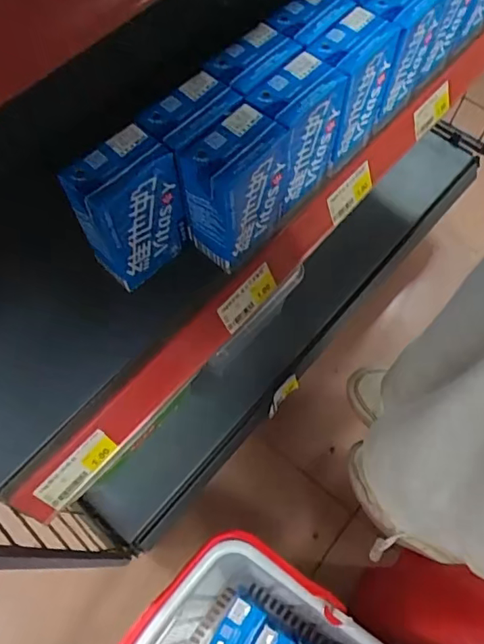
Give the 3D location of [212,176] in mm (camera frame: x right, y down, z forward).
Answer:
(-19, -92, 322)

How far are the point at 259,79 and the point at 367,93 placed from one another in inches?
3.89

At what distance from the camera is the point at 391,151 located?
493 millimetres

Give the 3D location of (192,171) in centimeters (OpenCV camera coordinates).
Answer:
(-3.2, -9.8, 33.2)

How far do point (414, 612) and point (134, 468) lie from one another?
33.6 centimetres

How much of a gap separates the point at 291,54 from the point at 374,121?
122mm

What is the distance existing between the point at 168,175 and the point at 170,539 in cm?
53.7

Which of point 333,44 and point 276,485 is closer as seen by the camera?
point 333,44

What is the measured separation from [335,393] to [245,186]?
509 millimetres

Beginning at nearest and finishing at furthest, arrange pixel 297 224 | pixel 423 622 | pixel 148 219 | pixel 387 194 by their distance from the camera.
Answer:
1. pixel 148 219
2. pixel 297 224
3. pixel 423 622
4. pixel 387 194

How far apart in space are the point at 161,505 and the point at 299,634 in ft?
0.804

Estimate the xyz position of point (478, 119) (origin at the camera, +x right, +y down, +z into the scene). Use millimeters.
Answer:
(345, -297, 747)

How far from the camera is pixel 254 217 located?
1.240 feet

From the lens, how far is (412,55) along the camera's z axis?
42.2 centimetres

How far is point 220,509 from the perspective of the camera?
0.727 metres

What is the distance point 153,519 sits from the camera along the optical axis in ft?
1.961

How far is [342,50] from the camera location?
365 mm

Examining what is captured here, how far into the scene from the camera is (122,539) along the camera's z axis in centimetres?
57.5

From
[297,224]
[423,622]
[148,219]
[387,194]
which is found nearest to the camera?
[148,219]

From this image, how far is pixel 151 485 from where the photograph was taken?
0.603 meters

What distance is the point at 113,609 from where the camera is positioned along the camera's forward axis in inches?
28.13

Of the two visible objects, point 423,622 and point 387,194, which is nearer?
point 423,622
